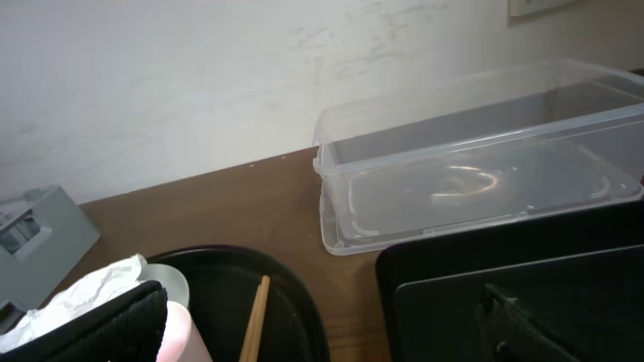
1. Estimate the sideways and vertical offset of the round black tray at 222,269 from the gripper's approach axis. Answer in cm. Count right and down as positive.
[-11.2, 17.9]
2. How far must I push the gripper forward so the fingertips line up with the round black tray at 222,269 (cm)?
22.6
